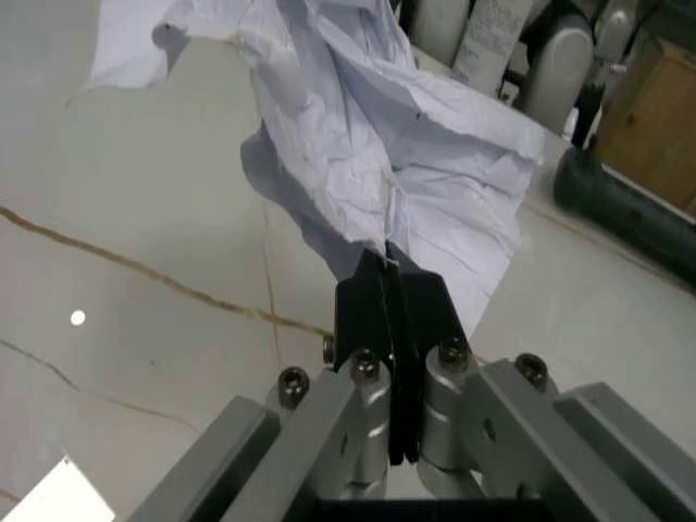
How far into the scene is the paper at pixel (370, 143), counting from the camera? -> 13.9 cm.
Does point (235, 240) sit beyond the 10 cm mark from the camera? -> Yep.
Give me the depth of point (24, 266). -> 19.9 cm.
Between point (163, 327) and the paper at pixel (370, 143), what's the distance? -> 14.4 cm.
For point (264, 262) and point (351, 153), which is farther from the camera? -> Point (264, 262).
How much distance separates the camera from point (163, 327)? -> 20.1 cm.
